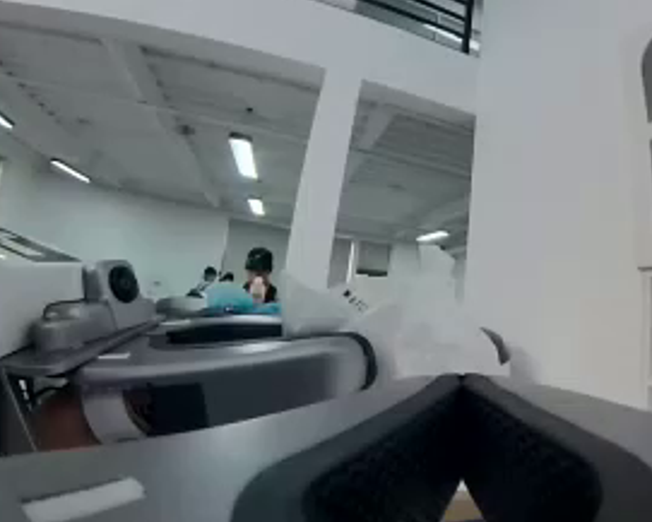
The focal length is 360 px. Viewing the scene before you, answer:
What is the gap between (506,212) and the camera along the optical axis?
1578 millimetres

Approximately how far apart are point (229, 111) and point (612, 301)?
10.580 ft

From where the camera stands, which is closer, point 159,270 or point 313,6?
point 313,6

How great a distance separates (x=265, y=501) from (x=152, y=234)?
684.2 centimetres

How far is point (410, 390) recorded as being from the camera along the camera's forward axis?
105 mm

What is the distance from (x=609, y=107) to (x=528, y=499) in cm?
137.0

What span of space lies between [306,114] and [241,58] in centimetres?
99.3

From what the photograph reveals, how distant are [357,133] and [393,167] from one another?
0.85 m

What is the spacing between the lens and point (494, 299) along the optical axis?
5.300 feet

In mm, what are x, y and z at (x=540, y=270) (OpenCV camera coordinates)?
(834, 66, 1288)

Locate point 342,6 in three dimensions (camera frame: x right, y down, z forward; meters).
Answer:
(0.003, -1.769, 2.237)

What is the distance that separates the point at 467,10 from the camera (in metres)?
2.17

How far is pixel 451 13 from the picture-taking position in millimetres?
2185

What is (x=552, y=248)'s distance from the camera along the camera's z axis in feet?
3.99

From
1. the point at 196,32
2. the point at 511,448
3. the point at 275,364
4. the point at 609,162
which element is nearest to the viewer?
the point at 511,448

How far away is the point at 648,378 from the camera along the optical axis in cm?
57.6

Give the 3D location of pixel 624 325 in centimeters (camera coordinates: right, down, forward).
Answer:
(85.4, 24.0, 84.9)

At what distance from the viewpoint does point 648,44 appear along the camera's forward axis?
0.55 metres

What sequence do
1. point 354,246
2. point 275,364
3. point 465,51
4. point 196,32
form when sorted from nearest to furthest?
point 275,364 → point 196,32 → point 465,51 → point 354,246

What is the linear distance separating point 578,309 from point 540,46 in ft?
4.22

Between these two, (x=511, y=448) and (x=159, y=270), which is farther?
(x=159, y=270)

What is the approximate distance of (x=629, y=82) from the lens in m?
0.62

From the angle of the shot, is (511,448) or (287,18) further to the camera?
(287,18)
